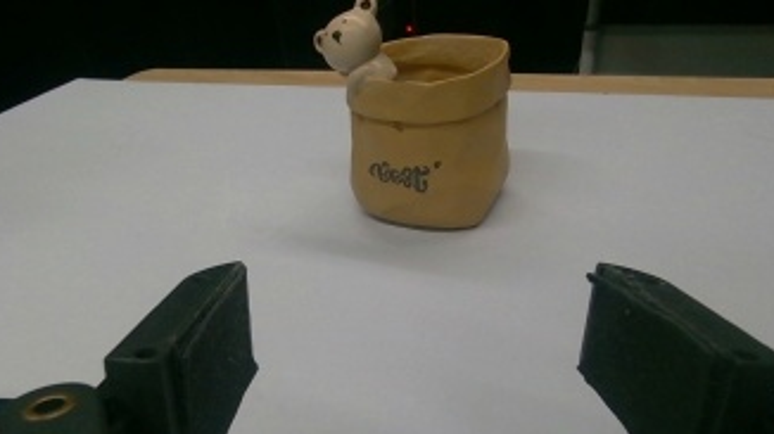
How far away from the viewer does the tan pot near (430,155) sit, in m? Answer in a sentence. The depth of the tan pot near (430,155) is 0.235 m.
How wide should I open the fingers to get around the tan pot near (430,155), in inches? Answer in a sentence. The real-world width of the tan pot near (430,155) is close to 2.9 in.
